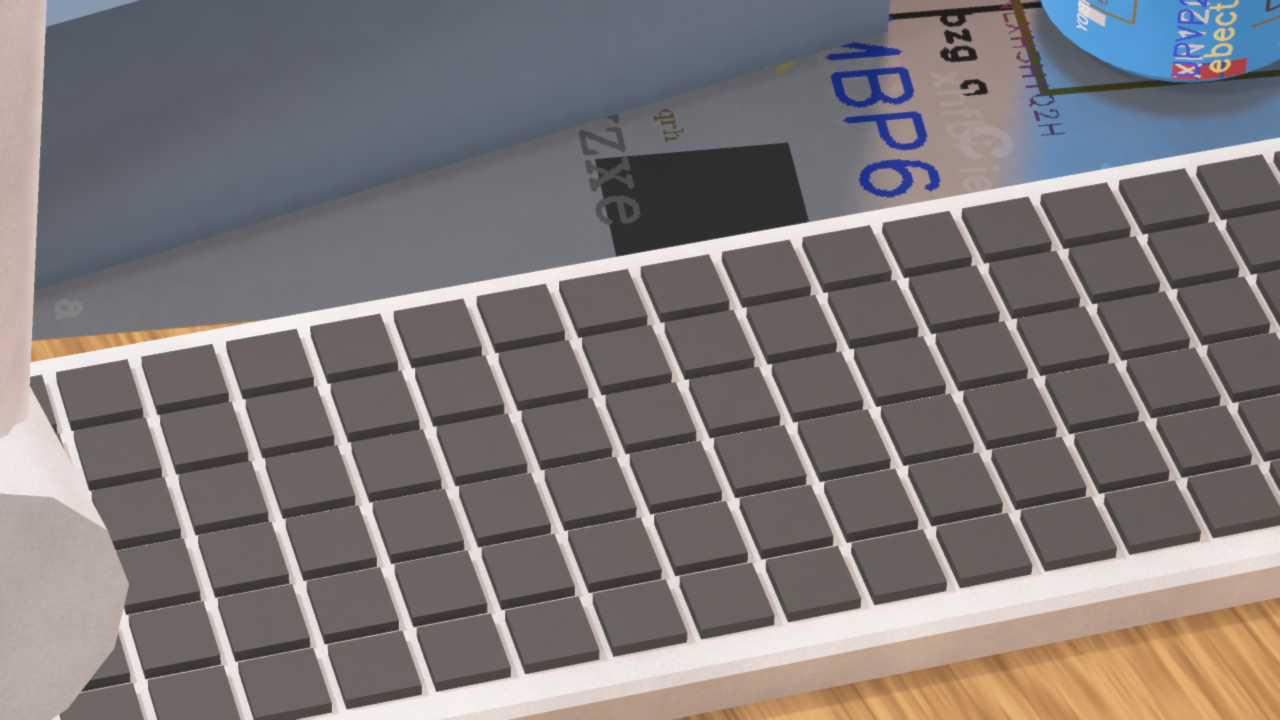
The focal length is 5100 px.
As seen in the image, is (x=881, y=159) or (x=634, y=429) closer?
(x=634, y=429)

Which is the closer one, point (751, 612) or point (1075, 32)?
point (751, 612)

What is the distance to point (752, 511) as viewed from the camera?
1.09 meters

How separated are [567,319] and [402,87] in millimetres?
75

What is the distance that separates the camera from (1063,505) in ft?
3.58

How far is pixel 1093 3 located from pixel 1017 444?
0.14 metres

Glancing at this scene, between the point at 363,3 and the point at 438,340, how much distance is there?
0.266 ft

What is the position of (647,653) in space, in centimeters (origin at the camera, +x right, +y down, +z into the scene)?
(0.2, 6.1, 106.1)

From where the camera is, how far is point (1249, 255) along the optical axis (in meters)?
1.15

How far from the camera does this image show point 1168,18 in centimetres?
119.9

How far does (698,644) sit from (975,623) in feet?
0.19

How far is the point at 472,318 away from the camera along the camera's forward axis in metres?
1.13

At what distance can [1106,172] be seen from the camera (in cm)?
117.4

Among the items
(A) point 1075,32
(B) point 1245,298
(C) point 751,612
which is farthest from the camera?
(A) point 1075,32

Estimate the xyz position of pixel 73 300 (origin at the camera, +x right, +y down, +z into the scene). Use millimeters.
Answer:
(-128, -13, 1156)

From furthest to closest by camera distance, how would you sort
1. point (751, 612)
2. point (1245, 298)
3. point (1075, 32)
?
point (1075, 32), point (1245, 298), point (751, 612)

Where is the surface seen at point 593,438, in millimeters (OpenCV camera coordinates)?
(-10, 17, 1103)

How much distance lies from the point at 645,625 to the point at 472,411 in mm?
74

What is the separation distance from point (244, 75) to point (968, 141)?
6.93 inches

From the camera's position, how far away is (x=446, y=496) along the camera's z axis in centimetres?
108.9

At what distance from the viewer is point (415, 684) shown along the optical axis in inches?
41.30

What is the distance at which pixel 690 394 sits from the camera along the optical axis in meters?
1.12
